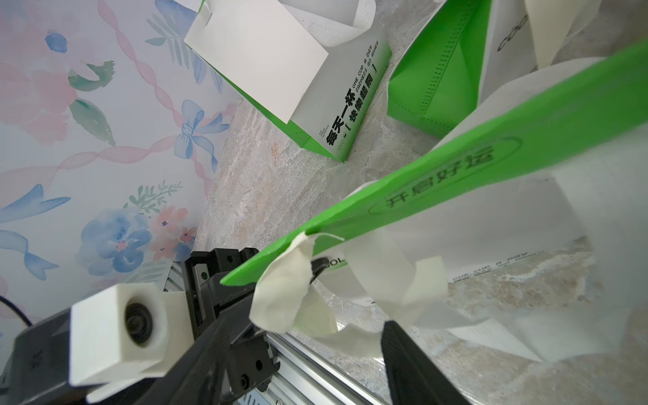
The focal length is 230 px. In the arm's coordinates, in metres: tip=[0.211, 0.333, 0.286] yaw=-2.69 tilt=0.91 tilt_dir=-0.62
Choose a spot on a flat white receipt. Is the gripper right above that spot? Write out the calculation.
Flat white receipt: pixel (259, 52)
Where the gripper would land: (414, 295)
Error right in the picture: about -0.092 m
Error up in the picture: about 0.238 m
Picture right, in the arm's axes = (cos(yaw), sin(yaw)) = (cos(-2.69), sin(-2.69)) = (-0.900, -0.436)
Picture up, in the arm's axes = (-sin(yaw), cos(yaw)) = (0.436, -0.900)
Move = error right * picture right + error up * picture up = -0.092 * (-0.900, -0.436) + 0.238 * (0.436, -0.900) = (0.187, -0.174) m
Target = tip + move = (0.211, 0.333) + (0.187, -0.174) = (0.398, 0.159) m
Length of the move = sqrt(0.187^2 + (-0.174)^2) = 0.255 m
Lined up (within 0.02 m)? 0.255 >= 0.02, so no
